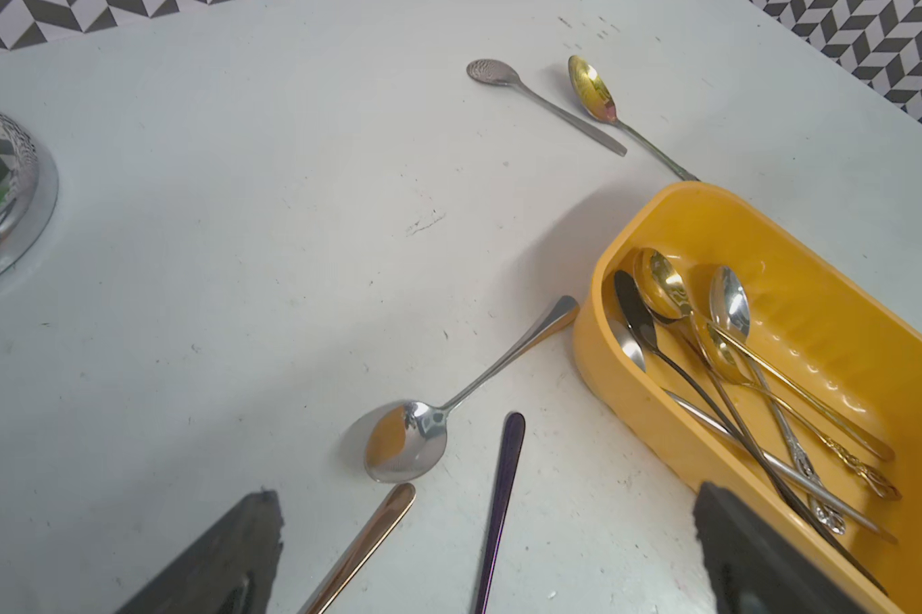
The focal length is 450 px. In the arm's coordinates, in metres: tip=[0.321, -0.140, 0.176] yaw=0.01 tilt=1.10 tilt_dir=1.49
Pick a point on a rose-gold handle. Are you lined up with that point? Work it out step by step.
Rose-gold handle: at (366, 545)
Going straight down, the gripper lands at: (411, 554)
Offset right in the picture ≈ -0.023 m
Offset up in the picture ≈ 0.003 m
Picture right, in the arm's axes = (cos(yaw), sin(yaw)) = (cos(0.01), sin(0.01)) = (1.000, 0.010)
Picture up, in the arm's axes = (-sin(yaw), cos(yaw)) = (-0.010, 1.000)
Move = offset right · picture right + offset up · picture up = -0.023 · (1.000, 0.010) + 0.003 · (-0.010, 1.000) = (-0.023, 0.003) m
New position = tip + move = (0.321, -0.140) + (-0.023, 0.003) = (0.298, -0.137) m
Length of the move = √((-0.023)² + 0.003²) = 0.023 m
Lined up (within 0.02 m)? 0.023 ≥ 0.02, so no
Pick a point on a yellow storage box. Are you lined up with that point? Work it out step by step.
Yellow storage box: at (594, 371)
Going straight down, the gripper lands at: (411, 554)
Offset right in the picture ≈ 0.100 m
Offset up in the picture ≈ 0.084 m
Picture right, in the arm's axes = (cos(yaw), sin(yaw)) = (cos(0.01), sin(0.01)) = (1.000, 0.010)
Picture up, in the arm's axes = (-sin(yaw), cos(yaw)) = (-0.010, 1.000)
Move = offset right · picture right + offset up · picture up = 0.100 · (1.000, 0.010) + 0.084 · (-0.010, 1.000) = (0.099, 0.085) m
New position = tip + move = (0.321, -0.140) + (0.099, 0.085) = (0.420, -0.055) m
Length of the move = √(0.099² + 0.085²) = 0.130 m
Lined up (within 0.02 m)? 0.130 ≥ 0.02, so no
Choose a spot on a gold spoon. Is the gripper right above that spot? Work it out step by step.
Gold spoon: at (591, 89)
Going straight down, the gripper lands at: (411, 554)
Offset right in the picture ≈ 0.147 m
Offset up in the picture ≈ 0.350 m
Picture right, in the arm's axes = (cos(yaw), sin(yaw)) = (cos(0.01), sin(0.01)) = (1.000, 0.010)
Picture up, in the arm's axes = (-sin(yaw), cos(yaw)) = (-0.010, 1.000)
Move = offset right · picture right + offset up · picture up = 0.147 · (1.000, 0.010) + 0.350 · (-0.010, 1.000) = (0.143, 0.351) m
New position = tip + move = (0.321, -0.140) + (0.143, 0.351) = (0.464, 0.211) m
Length of the move = √(0.143² + 0.351²) = 0.379 m
Lined up (within 0.02 m)? 0.379 ≥ 0.02, so no
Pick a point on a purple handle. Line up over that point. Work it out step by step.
Purple handle: at (499, 512)
Going straight down, the gripper lands at: (411, 554)
Offset right in the picture ≈ 0.046 m
Offset up in the picture ≈ 0.019 m
Picture right, in the arm's axes = (cos(yaw), sin(yaw)) = (cos(0.01), sin(0.01)) = (1.000, 0.010)
Picture up, in the arm's axes = (-sin(yaw), cos(yaw)) = (-0.010, 1.000)
Move = offset right · picture right + offset up · picture up = 0.046 · (1.000, 0.010) + 0.019 · (-0.010, 1.000) = (0.046, 0.019) m
New position = tip + move = (0.321, -0.140) + (0.046, 0.019) = (0.367, -0.121) m
Length of the move = √(0.046² + 0.019²) = 0.050 m
Lined up before moving (within 0.02 m)? 0.050 ≥ 0.02, so no
